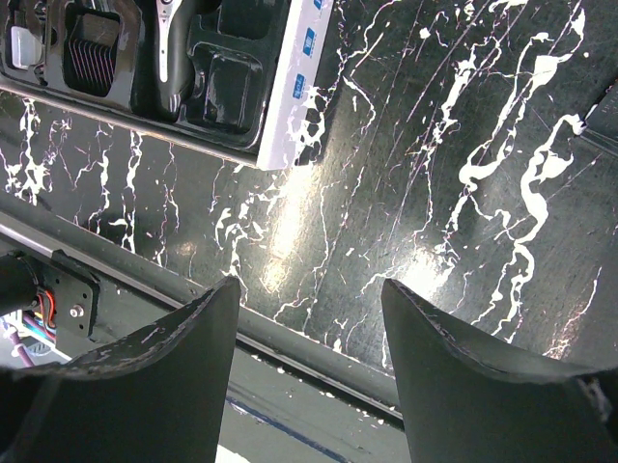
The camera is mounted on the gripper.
the comb attachment at 92,52 left/right of gripper - Left.
